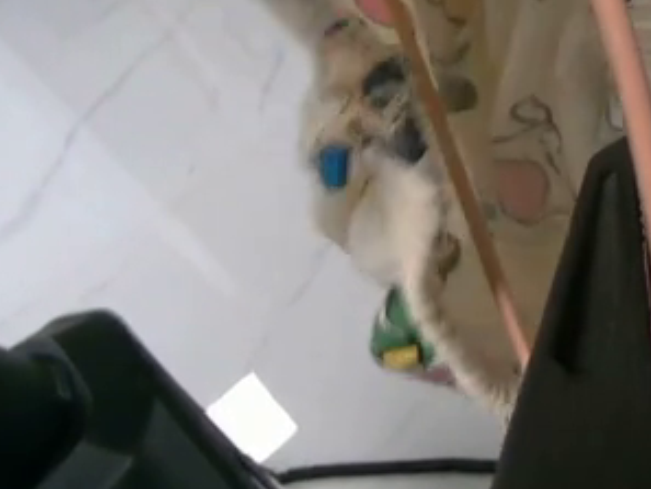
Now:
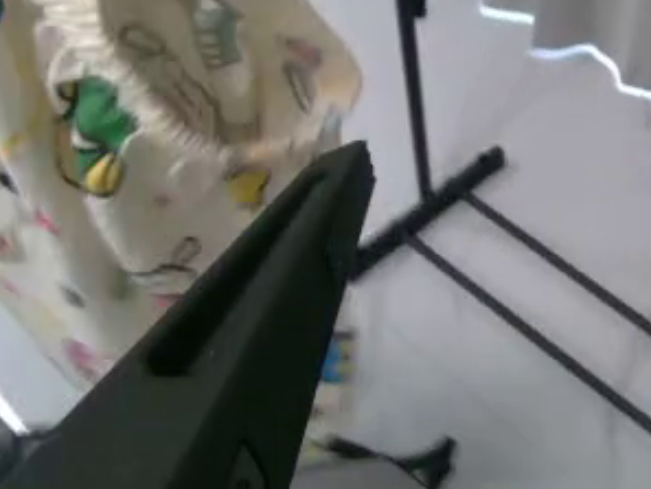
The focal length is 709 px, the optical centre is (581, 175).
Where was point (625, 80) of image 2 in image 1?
out of view
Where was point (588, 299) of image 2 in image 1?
out of view
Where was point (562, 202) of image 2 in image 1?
out of view
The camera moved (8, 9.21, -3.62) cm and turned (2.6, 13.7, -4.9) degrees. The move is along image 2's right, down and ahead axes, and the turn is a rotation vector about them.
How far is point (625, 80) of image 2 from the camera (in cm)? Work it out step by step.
Same point in image 1: out of view, so can't triangulate
Depth by eye: about 162.3 cm
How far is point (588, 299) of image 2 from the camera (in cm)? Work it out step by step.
Same point in image 1: out of view, so can't triangulate
Depth by eye: about 125.6 cm
